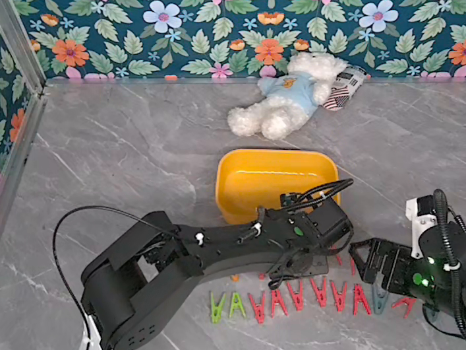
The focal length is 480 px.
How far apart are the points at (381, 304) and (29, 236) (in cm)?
69.0
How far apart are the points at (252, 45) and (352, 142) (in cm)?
33.6
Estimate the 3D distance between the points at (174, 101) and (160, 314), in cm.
75.2
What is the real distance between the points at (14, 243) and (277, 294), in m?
0.53
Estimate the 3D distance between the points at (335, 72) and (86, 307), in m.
0.79
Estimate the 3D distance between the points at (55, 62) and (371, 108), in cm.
79.7
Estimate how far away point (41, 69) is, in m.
1.24
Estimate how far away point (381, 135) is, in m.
1.13
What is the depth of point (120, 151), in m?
1.09
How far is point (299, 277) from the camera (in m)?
0.82
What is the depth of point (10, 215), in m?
1.00
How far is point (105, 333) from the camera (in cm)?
50.0
